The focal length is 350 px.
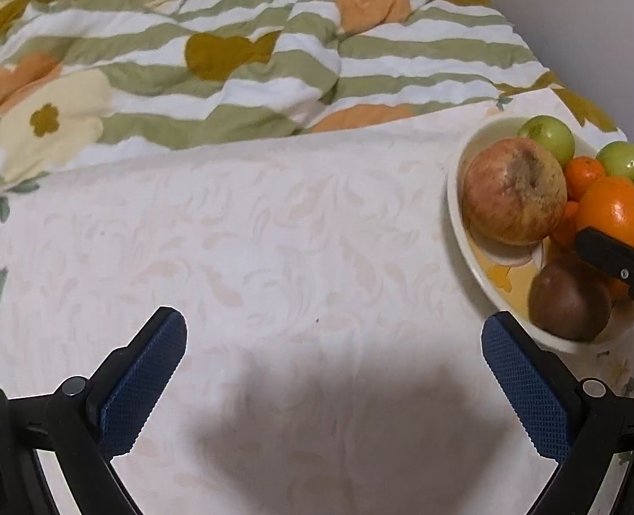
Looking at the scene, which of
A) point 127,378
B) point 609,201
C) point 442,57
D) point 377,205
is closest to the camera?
point 127,378

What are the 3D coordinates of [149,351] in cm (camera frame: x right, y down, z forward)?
(-4.6, 2.7, 8.7)

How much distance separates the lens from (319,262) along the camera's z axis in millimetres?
226

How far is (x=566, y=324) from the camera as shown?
17.3 cm

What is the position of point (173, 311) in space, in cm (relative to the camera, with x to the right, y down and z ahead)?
(-4.5, 1.8, 10.5)

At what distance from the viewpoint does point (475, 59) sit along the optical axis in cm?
59.2

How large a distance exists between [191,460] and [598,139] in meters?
0.628

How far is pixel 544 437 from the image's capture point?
6.6cm

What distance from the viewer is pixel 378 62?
0.595 m

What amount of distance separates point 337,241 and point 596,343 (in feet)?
0.617

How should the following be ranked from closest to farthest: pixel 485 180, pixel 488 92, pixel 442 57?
pixel 485 180, pixel 488 92, pixel 442 57

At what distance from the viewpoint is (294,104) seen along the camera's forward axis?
462mm

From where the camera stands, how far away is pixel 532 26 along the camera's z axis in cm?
72.7

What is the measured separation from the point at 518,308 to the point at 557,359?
0.485 ft

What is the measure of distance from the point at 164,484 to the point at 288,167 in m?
0.234

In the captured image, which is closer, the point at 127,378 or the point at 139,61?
the point at 127,378

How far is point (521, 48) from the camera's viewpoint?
1.976 feet

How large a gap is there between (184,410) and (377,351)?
12.1cm

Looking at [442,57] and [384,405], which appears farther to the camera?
[442,57]

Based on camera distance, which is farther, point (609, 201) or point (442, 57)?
point (442, 57)

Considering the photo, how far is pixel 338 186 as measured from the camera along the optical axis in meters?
0.249

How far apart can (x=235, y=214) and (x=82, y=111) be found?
1.650ft

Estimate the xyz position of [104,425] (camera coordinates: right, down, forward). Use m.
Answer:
(-0.047, 0.039, 0.062)
